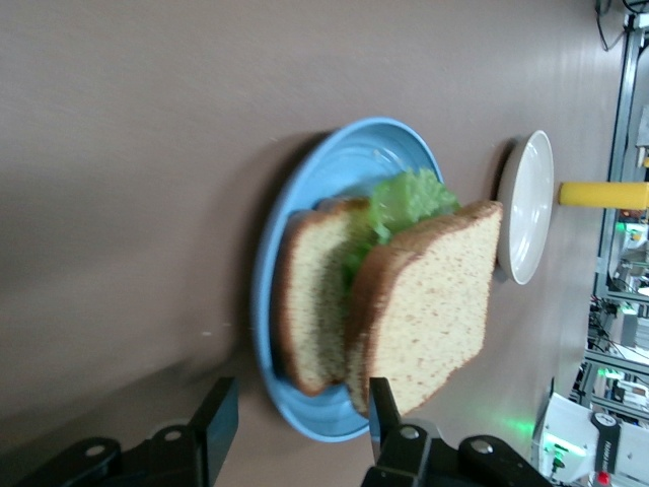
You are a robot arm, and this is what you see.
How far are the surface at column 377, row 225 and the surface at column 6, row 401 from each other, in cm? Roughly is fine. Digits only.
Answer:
18
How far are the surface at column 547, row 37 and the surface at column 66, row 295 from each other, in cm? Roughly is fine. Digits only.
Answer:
66
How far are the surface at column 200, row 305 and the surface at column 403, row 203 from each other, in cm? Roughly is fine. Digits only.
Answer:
12
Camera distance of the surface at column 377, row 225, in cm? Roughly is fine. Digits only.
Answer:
22
